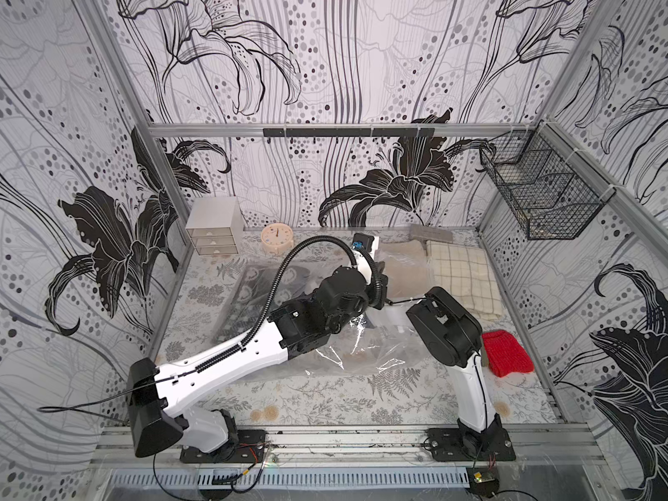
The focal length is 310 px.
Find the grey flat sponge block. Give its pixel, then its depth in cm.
(421, 232), 118.1 cm
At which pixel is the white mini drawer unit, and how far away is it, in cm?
(214, 224), 106.5 cm
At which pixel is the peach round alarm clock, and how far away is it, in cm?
(277, 238), 117.4 cm
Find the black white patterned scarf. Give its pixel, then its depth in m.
(261, 282), 0.904 m
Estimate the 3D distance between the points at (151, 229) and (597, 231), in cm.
125.8
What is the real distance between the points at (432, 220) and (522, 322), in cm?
48.7
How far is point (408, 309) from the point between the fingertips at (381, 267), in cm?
10.7
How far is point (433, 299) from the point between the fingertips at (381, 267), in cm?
12.4
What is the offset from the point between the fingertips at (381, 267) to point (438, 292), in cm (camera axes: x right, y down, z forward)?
10.1, 4.7, -6.0
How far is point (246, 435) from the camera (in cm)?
76.1
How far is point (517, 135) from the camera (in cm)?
93.5
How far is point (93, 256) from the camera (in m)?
0.736
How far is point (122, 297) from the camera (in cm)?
84.7
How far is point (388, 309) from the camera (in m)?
0.680
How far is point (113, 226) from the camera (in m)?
0.804
